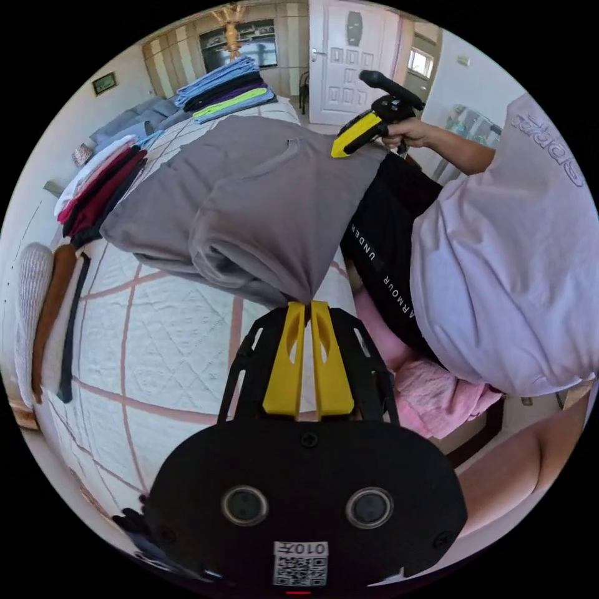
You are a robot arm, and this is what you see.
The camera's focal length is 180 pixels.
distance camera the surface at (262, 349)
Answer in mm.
86 mm.
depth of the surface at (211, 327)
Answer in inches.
That's 7.2 in.
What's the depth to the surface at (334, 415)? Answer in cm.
Close to 6.0 cm.
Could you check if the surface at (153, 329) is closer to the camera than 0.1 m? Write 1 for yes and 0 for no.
0
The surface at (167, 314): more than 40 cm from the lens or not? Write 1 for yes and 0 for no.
0
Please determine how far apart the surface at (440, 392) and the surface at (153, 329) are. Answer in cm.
My estimate is 50.3 cm.
